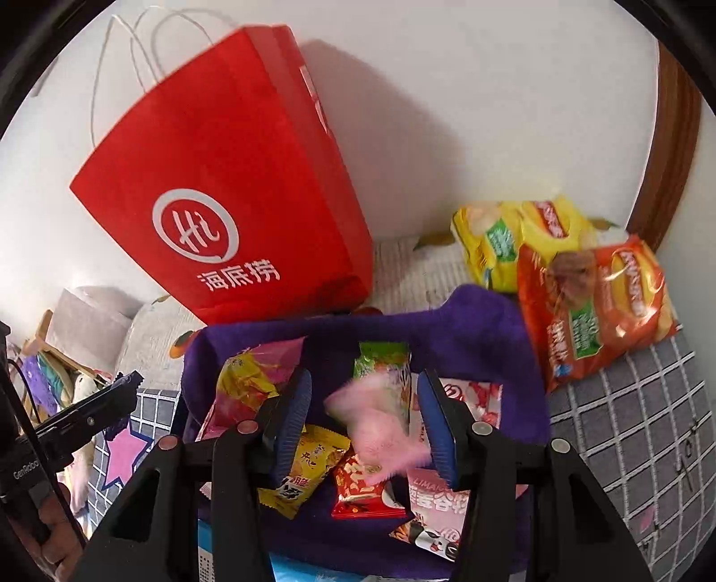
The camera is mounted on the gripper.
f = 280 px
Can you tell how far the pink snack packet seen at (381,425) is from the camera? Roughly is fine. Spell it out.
One hundred seventy-six millimetres
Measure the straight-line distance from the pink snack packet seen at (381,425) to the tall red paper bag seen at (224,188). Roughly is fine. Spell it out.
One hundred ninety-six millimetres
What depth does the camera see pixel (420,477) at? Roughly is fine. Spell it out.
One hundred forty-two millimetres
